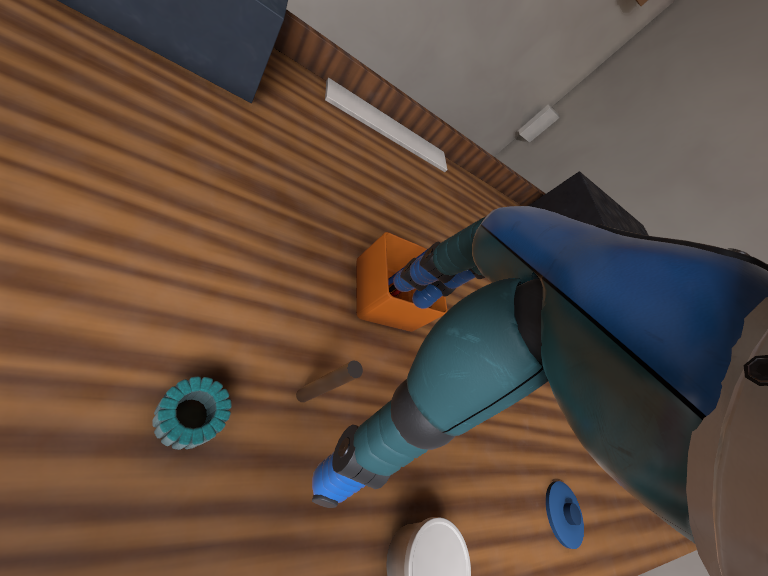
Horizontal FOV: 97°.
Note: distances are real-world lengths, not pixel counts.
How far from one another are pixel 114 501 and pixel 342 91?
0.891m

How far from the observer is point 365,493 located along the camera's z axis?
0.464 m

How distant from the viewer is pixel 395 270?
0.687 metres

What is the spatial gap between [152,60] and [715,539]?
2.603 feet

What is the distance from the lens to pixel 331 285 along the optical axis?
585 mm

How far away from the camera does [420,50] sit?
1.730m

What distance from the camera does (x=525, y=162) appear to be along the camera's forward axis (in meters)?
2.081

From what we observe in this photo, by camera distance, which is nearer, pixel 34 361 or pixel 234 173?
pixel 34 361

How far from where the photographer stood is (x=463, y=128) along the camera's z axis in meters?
2.127

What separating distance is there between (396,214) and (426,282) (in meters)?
0.623

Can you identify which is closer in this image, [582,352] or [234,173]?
[582,352]

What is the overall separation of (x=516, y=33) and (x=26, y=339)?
2.134 metres

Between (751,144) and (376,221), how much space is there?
4.879 ft

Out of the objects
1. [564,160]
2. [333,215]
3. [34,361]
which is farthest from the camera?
[564,160]

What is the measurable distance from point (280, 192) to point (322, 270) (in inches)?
6.40

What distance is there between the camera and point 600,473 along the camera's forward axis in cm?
81.8

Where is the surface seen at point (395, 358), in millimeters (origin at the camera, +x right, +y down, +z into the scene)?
(20, 124, 598)

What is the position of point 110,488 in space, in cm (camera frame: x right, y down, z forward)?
(-26.1, 19.1, 32.3)

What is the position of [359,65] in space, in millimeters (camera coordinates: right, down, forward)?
(-60, -540, 824)

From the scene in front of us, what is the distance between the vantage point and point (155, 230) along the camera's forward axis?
0.451 metres

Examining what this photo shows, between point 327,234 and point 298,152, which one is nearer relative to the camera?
point 327,234

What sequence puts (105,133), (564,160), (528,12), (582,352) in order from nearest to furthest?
(582,352) < (105,133) < (528,12) < (564,160)

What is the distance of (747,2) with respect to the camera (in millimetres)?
1353
